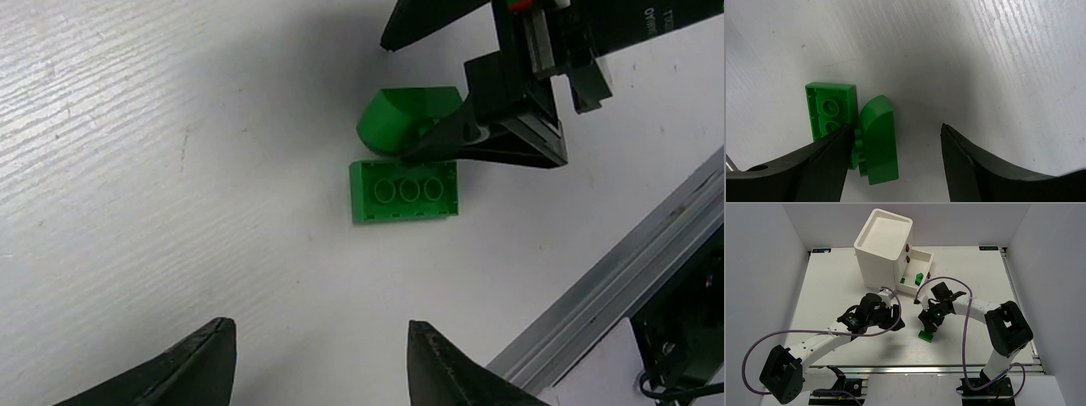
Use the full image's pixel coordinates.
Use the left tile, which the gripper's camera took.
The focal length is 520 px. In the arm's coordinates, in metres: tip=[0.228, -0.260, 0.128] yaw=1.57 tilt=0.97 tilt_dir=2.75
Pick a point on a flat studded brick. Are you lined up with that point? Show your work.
Flat studded brick: at (404, 191)
Spot straight below the gripper: (213, 303)
Gap right in the image ≈ 0.102 m
Gap up in the image ≈ 0.059 m
Image right, in the arm's axes = (cos(yaw), sin(yaw)) = (cos(1.57), sin(1.57)) = (0.001, 1.000)
Image up, in the arm's axes = (-sin(yaw), cos(yaw)) = (-1.000, 0.001)
Move = gap right × image right + gap up × image up = 0.102 × (0.001, 1.000) + 0.059 × (-1.000, 0.001) = (-0.059, 0.102) m
Goal = tip + move = (0.228, -0.260) + (-0.059, 0.102) = (0.169, -0.158) m
Distance to move = √((-0.059)² + 0.102²) = 0.118 m
Lined up (within 0.02 m)? 0.118 ≥ 0.02, so no
